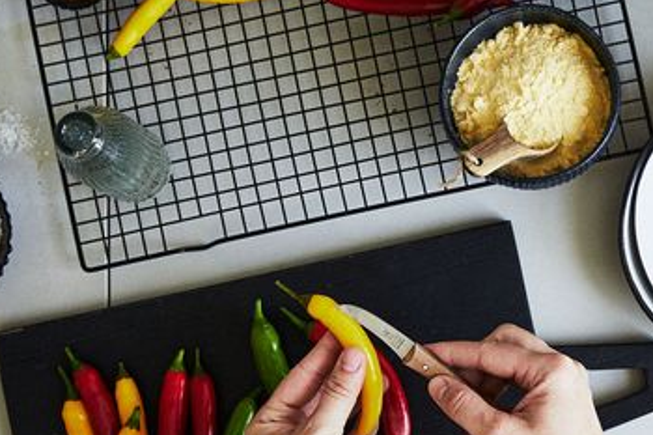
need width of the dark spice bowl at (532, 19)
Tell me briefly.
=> 0.117 m
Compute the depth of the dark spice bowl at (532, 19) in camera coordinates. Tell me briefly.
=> Roughly 1.025 m from the viewpoint.
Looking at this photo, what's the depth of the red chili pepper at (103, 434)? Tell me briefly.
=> I'd say 1.074 m.
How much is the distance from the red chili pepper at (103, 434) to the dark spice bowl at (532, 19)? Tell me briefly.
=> It comes to 0.404 m.
